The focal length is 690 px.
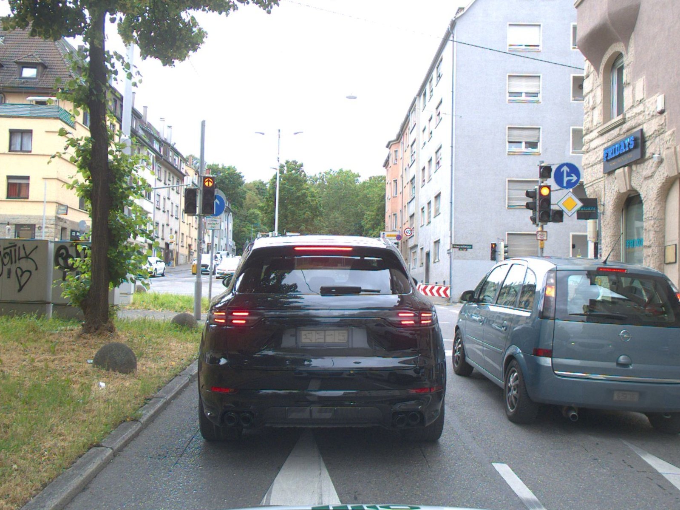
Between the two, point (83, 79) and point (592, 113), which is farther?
point (592, 113)

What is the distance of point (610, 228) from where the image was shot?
1659cm

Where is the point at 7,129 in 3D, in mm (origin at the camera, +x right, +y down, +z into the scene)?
(-22503, -8071, 46010)

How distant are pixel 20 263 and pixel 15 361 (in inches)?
195

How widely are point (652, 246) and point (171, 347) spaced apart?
10235 mm

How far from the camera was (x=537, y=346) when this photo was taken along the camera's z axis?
20.8 feet

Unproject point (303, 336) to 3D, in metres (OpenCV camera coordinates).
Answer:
(-0.26, 0.55, 4.84)

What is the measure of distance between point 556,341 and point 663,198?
9.48 metres

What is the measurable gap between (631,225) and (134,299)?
1265cm

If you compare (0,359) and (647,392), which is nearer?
(647,392)

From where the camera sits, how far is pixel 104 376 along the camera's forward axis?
7271mm

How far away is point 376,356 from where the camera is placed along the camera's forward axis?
4780mm

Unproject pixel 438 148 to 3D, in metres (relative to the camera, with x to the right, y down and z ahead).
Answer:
(6.07, -6.22, 42.22)

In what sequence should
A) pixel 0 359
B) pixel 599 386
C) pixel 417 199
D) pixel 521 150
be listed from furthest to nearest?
pixel 417 199 → pixel 521 150 → pixel 0 359 → pixel 599 386

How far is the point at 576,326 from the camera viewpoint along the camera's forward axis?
6.27 m

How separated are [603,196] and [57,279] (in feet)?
42.1

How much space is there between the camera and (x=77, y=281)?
33.1ft

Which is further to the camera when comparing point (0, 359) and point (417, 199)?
point (417, 199)

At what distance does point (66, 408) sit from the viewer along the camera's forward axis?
19.5 feet

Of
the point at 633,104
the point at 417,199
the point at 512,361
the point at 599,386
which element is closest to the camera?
the point at 599,386

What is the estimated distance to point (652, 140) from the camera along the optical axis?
14.6 m

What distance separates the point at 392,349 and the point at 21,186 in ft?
168

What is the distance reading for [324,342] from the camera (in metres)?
4.90
